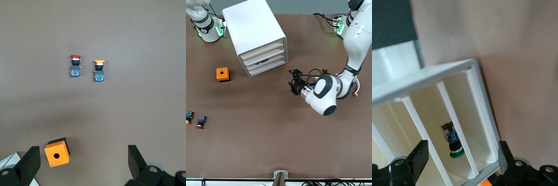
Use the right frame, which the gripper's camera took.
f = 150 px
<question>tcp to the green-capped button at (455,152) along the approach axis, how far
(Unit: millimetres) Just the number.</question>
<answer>175</answer>
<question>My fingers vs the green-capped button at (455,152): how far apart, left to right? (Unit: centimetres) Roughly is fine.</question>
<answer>3 to the left</answer>
